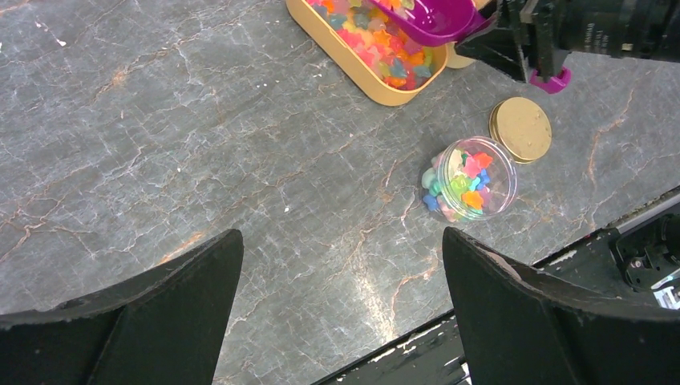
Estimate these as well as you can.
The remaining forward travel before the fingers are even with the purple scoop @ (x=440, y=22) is 26.8 centimeters.
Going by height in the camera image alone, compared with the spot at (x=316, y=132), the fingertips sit lower.
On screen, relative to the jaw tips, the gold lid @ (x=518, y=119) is higher.
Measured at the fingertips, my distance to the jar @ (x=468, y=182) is 23.9 centimeters.
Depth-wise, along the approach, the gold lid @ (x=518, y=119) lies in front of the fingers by 25.7 centimeters.
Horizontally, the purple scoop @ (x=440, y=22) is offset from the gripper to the right.
